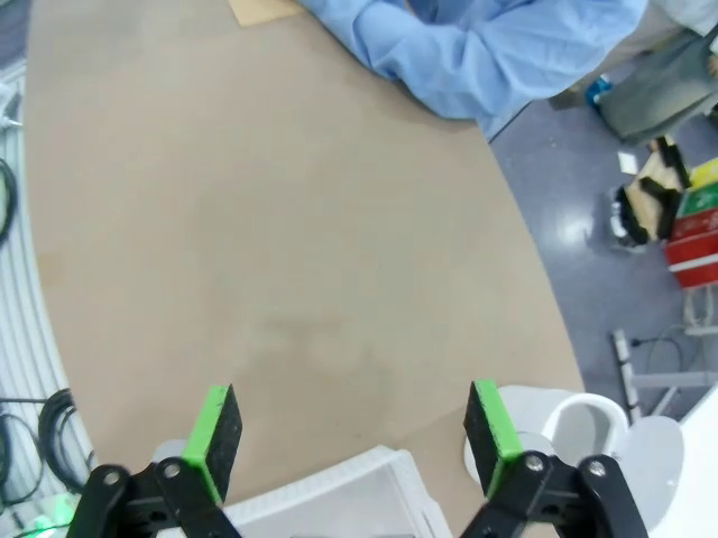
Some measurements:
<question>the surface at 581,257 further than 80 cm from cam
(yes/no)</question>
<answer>Yes</answer>
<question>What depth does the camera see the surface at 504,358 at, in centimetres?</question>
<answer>47.2 cm</answer>
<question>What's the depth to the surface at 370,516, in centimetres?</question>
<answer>41.1 cm</answer>
